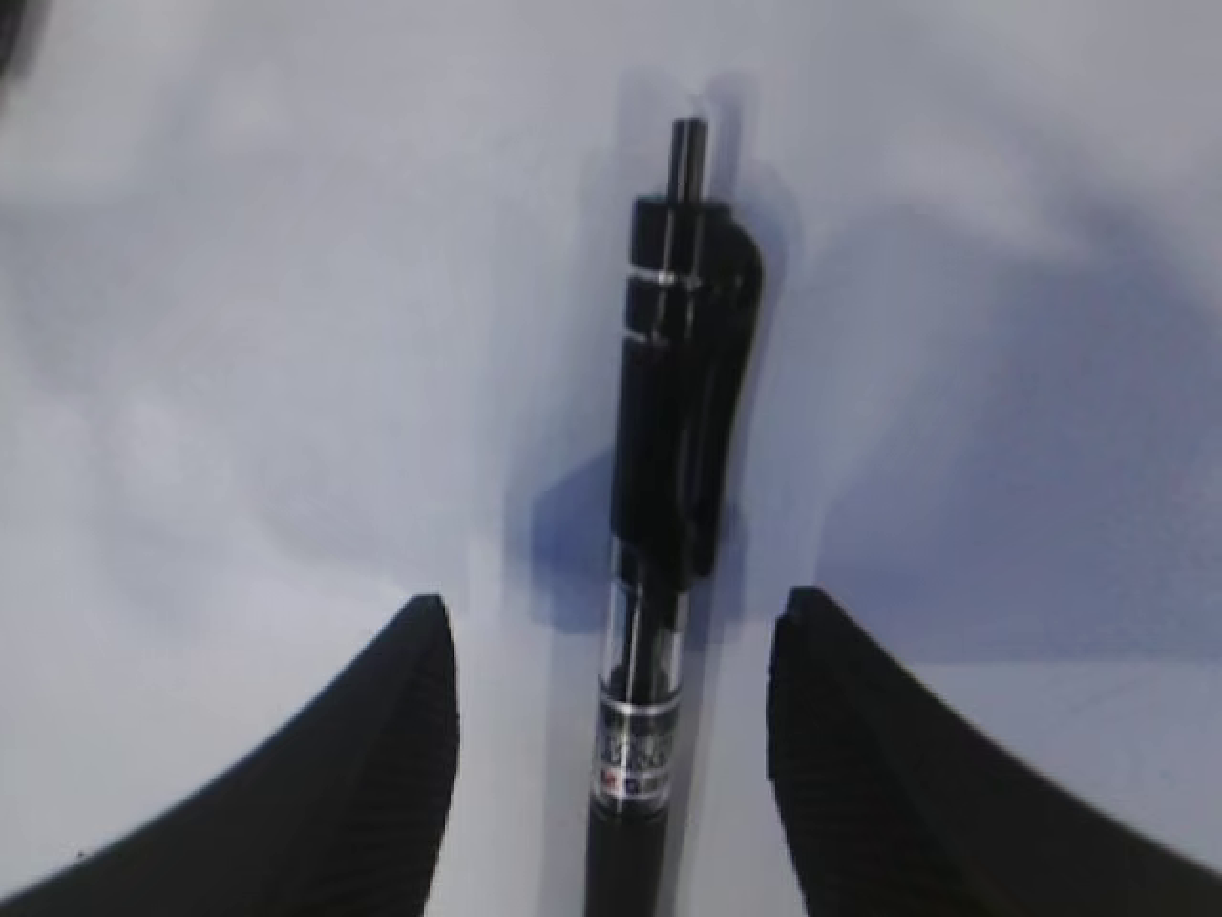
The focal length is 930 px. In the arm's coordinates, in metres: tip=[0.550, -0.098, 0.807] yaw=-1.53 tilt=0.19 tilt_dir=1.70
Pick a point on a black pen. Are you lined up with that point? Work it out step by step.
Black pen: at (697, 268)
Spot straight below the gripper: (608, 610)
Offset right in the image: about 0.010 m
Offset up in the image: about 0.045 m
Image right, in the arm's axes = (cos(yaw), sin(yaw)) = (cos(-1.53), sin(-1.53)) = (0.041, -0.999)
Image up, in the arm's axes = (-sin(yaw), cos(yaw)) = (0.999, 0.041)
Move = offset right * image right + offset up * image up = 0.010 * (0.041, -0.999) + 0.045 * (0.999, 0.041) = (0.045, -0.008) m
Target = tip + move = (0.550, -0.098) + (0.045, -0.008) = (0.595, -0.106) m
Distance to move = sqrt(0.045^2 + (-0.008)^2) = 0.046 m
Lined up (within 0.02 m)? 0.046 >= 0.02, so no
